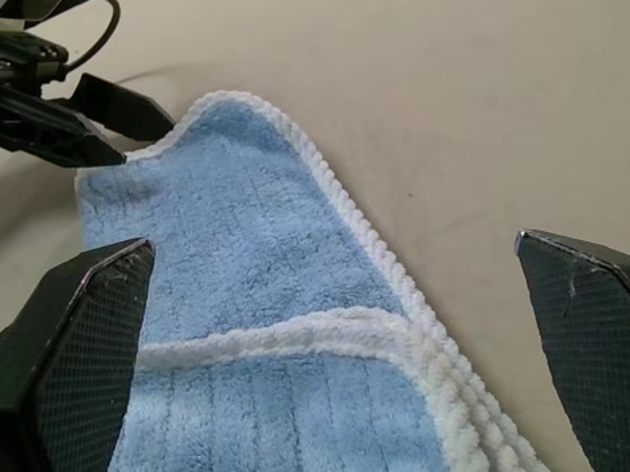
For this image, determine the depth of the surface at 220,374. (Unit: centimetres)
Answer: approx. 16.9 cm
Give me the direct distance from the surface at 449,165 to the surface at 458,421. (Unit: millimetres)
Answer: approx. 128 mm
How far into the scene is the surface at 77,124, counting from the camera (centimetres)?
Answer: approx. 26.0 cm
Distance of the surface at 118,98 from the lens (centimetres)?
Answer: approx. 31.5 cm
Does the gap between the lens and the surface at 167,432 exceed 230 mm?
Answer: no
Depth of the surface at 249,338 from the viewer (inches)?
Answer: approx. 6.9 in
